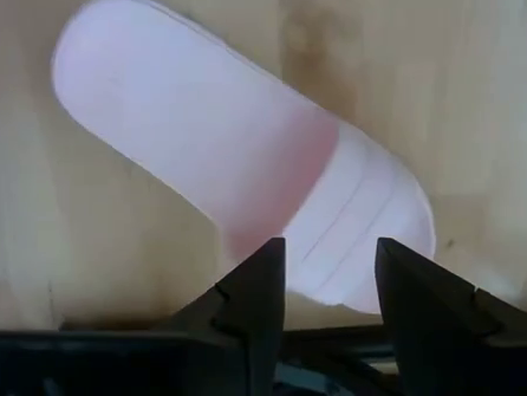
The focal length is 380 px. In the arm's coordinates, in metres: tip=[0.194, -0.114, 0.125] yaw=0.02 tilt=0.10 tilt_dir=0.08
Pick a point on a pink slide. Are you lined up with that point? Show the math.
Pink slide: pixel (284, 173)
Going straight down, the gripper lands at: (287, 162)
Offset right in the image ≈ -0.002 m
Offset up in the image ≈ -0.006 m
Image right, in the arm's axes = (cos(yaw), sin(yaw)) = (cos(0.02), sin(0.02)) = (1.000, 0.020)
Image up, in the arm's axes = (-sin(yaw), cos(yaw)) = (-0.020, 1.000)
Move = offset right * image right + offset up * image up = -0.002 * (1.000, 0.020) + (-0.006) * (-0.020, 1.000) = (-0.002, -0.006) m
Goal = tip + move = (0.194, -0.114) + (-0.002, -0.006) = (0.192, -0.120) m
Distance to move = sqrt((-0.002)^2 + (-0.006)^2) = 0.006 m
Lined up (within 0.02 m)? 0.006 < 0.02, so yes
